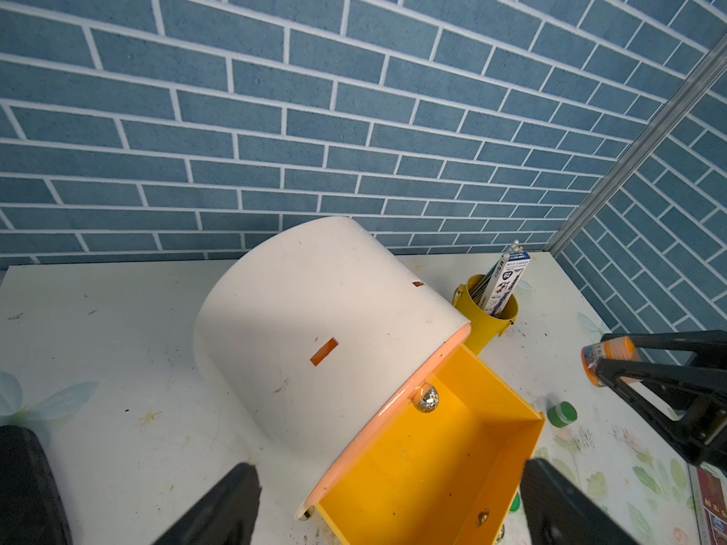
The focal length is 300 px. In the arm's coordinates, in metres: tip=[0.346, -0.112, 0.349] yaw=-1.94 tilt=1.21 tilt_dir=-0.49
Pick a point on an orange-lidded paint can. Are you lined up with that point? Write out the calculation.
Orange-lidded paint can: at (609, 352)
Going straight down, the gripper lands: below the image
Offset right in the image ~ 0.206 m
Offset up in the image ~ 0.105 m
Image right, in the arm's axes = (cos(yaw), sin(yaw)) = (cos(-1.94), sin(-1.94)) = (-0.361, -0.933)
Image up, in the arm's axes = (-sin(yaw), cos(yaw)) = (0.933, -0.361)
Move = offset right * image right + offset up * image up = 0.206 * (-0.361, -0.933) + 0.105 * (0.933, -0.361) = (0.024, -0.230) m
New position = tip + move = (0.346, -0.112) + (0.024, -0.230) = (0.370, -0.342) m
Length of the move = sqrt(0.024**2 + (-0.230)**2) = 0.231 m
Lined up (within 0.02 m)? 0.231 >= 0.02, so no
